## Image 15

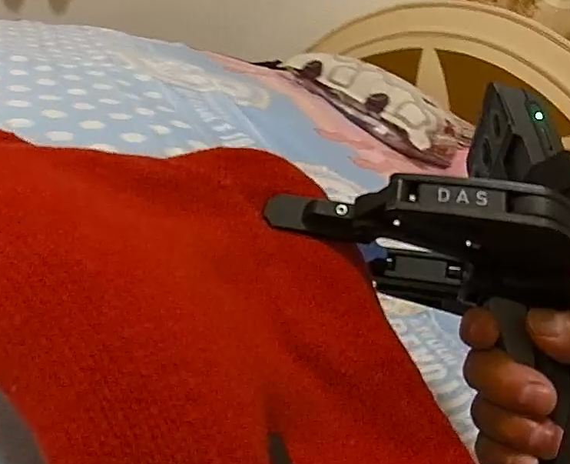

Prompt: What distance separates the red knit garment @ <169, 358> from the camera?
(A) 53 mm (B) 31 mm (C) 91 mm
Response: C

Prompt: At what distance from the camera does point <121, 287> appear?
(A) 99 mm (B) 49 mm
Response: A

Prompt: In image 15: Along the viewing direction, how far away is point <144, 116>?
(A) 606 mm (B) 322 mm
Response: A

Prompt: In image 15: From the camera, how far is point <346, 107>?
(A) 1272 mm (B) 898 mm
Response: A

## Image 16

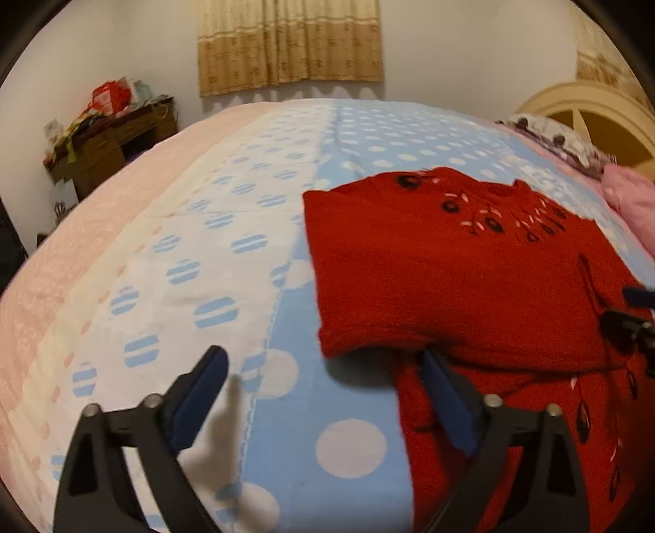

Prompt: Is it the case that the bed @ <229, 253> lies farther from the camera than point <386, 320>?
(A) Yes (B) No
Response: A

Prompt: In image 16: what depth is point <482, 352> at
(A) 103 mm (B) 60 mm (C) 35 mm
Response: A

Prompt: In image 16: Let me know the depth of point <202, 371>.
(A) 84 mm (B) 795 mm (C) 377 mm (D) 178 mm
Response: A

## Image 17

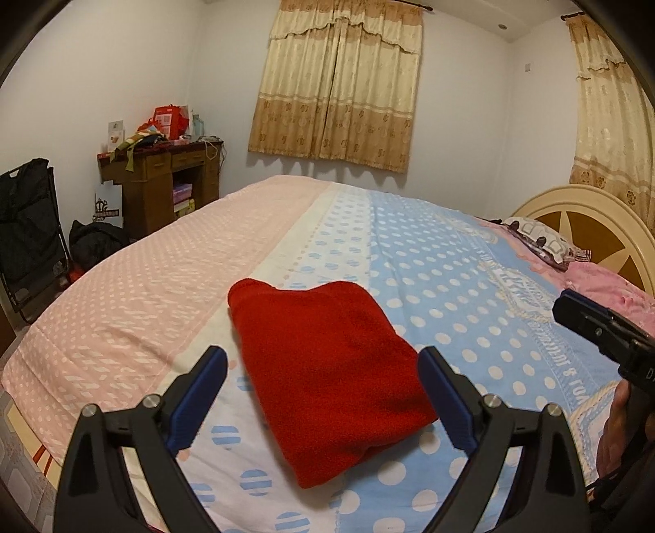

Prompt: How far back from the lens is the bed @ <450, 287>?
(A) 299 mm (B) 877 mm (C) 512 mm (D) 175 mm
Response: C

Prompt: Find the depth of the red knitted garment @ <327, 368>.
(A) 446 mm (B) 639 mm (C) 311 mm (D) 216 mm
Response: D

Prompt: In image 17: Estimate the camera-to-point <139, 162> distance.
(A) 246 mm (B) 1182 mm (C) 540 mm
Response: B

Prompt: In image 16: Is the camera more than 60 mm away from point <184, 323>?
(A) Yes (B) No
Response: A

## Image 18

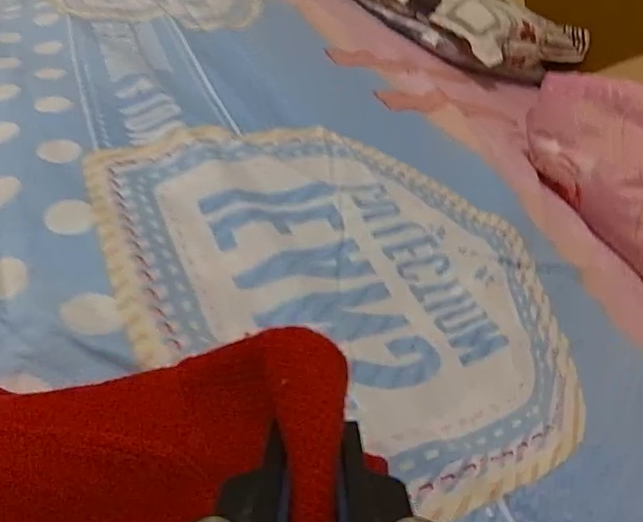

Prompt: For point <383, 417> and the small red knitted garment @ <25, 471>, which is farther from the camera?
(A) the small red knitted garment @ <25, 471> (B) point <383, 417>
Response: B

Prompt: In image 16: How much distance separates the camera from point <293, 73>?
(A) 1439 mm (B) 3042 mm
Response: A

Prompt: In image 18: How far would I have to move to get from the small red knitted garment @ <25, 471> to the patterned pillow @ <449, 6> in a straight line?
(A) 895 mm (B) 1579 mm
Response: A

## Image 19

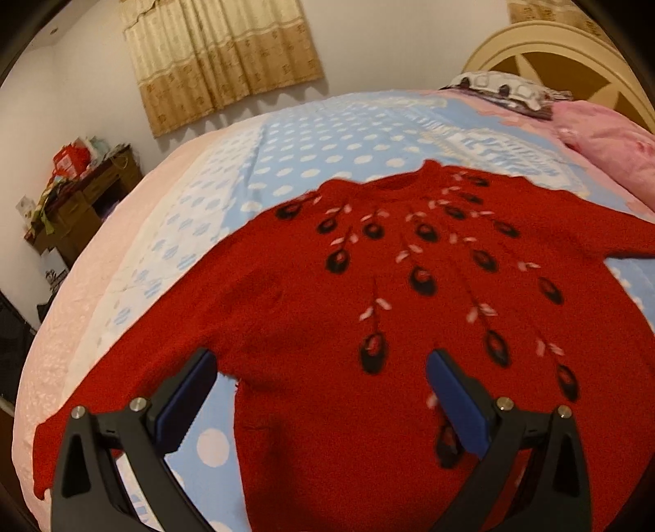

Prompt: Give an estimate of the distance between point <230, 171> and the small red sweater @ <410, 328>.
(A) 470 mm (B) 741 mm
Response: A

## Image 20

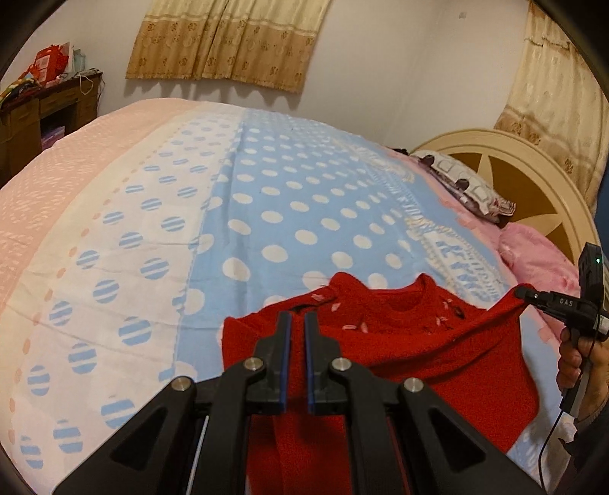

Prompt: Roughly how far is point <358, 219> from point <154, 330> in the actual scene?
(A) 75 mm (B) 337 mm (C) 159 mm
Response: B

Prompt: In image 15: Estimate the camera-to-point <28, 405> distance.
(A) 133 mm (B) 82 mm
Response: B

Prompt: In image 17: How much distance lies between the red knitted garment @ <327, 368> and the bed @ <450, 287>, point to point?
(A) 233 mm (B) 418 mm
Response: B

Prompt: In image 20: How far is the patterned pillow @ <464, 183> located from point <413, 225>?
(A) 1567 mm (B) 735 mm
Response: B

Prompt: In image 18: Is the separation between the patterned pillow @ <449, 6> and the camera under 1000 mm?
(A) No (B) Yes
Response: B

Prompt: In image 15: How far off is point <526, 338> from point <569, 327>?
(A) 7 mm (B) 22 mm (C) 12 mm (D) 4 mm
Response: B

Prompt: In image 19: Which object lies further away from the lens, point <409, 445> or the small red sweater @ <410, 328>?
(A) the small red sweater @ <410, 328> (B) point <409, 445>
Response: A

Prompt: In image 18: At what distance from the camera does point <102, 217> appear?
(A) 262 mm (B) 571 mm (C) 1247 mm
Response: A

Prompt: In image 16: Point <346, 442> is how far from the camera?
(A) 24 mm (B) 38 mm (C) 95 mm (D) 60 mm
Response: C

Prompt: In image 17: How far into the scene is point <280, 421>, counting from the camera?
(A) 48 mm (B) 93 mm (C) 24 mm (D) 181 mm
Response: D

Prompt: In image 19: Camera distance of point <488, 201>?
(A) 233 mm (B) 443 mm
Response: A

